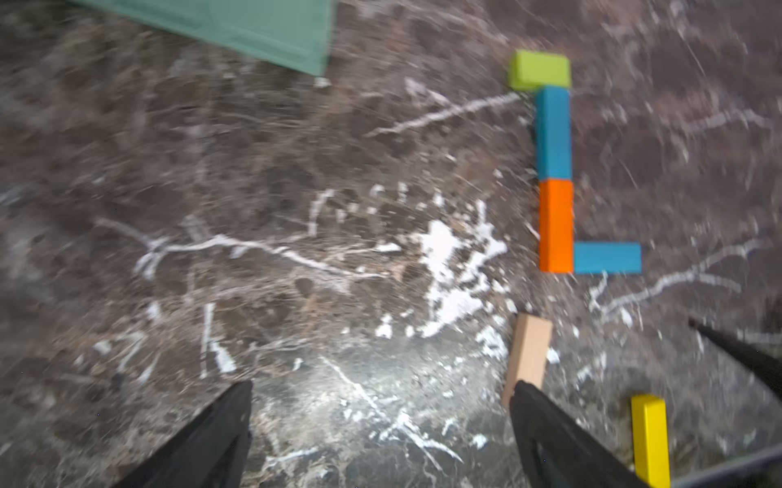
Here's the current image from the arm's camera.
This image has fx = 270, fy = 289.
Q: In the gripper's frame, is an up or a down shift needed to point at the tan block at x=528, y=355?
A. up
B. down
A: B. down
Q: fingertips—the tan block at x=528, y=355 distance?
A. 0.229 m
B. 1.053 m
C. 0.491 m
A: A. 0.229 m
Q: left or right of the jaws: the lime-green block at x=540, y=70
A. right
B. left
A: A. right
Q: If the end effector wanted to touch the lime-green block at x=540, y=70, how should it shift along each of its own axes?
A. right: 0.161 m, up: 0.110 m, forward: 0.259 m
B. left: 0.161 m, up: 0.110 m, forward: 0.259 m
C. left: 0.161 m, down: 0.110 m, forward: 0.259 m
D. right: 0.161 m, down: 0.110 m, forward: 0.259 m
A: A. right: 0.161 m, up: 0.110 m, forward: 0.259 m
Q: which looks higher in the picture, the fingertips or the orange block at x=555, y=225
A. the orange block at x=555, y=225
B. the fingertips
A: A. the orange block at x=555, y=225
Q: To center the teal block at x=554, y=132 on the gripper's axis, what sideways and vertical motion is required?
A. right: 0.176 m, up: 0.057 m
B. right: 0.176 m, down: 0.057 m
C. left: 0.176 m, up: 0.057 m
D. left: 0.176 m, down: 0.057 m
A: A. right: 0.176 m, up: 0.057 m
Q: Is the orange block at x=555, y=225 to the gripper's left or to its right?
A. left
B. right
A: B. right
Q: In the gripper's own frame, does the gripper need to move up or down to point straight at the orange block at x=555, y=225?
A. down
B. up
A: A. down
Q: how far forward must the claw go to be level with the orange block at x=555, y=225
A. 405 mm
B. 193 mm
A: B. 193 mm
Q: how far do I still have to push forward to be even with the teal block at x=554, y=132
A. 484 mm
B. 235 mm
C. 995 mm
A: B. 235 mm
